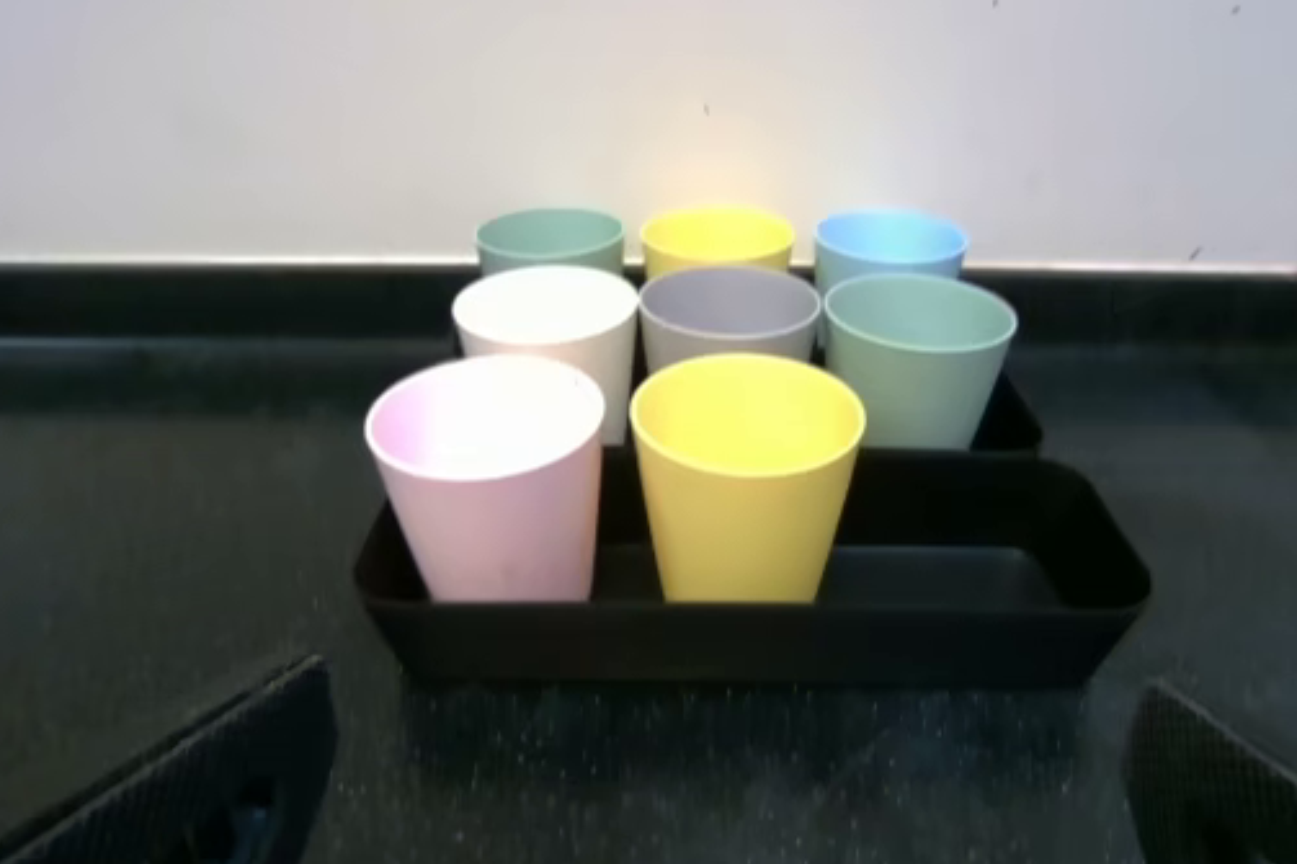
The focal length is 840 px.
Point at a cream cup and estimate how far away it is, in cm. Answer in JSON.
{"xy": [545, 331], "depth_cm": 33.6}
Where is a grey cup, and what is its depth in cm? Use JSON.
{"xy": [731, 313], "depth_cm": 36.1}
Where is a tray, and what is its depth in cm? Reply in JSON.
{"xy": [756, 640], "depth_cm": 26.4}
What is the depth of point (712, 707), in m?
0.278
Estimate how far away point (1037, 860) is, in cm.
23.3
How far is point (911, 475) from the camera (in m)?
0.317
